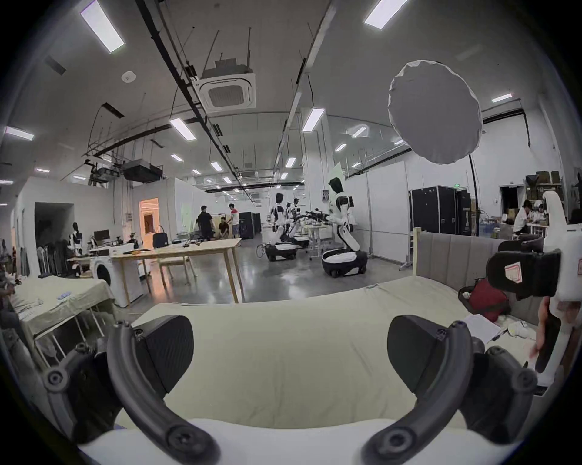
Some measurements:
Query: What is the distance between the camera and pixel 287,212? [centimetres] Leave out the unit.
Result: 399.5
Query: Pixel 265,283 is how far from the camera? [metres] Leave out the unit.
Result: 2.589
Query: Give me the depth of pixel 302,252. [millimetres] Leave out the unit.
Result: 4643
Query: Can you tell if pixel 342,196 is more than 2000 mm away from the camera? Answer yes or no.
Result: yes
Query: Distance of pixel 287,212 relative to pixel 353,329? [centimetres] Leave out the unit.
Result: 347.5
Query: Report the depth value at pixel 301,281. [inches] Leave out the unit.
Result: 100.9
